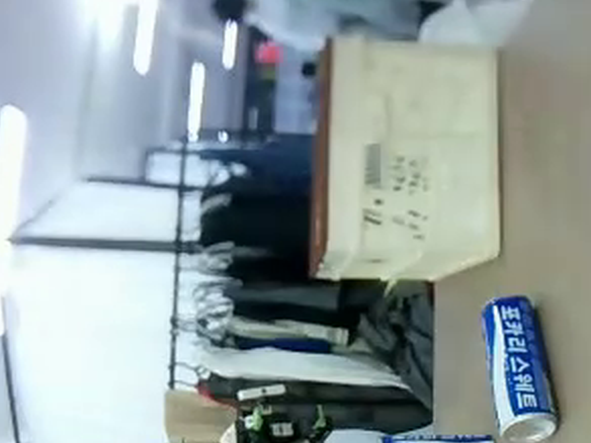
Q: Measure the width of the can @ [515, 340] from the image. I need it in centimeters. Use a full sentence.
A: The can @ [515, 340] is approximately 5.1 centimeters in width.
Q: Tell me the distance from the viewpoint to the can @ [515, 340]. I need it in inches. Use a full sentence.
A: Measured from the camera, the can @ [515, 340] is 25.7 inches away.
